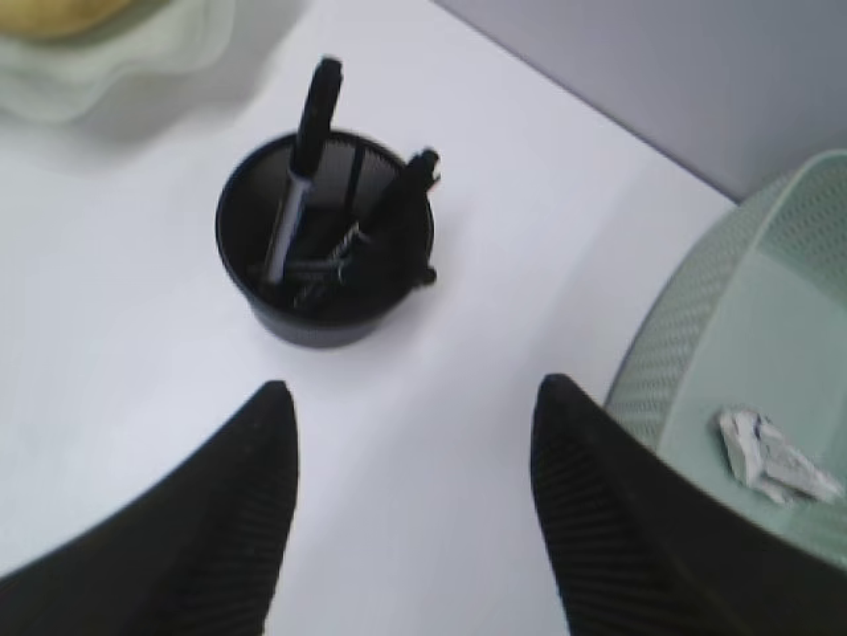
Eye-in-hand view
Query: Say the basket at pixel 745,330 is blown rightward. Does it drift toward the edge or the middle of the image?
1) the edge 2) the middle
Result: 1) the edge
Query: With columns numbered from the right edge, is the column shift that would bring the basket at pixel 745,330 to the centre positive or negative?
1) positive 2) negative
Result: 1) positive
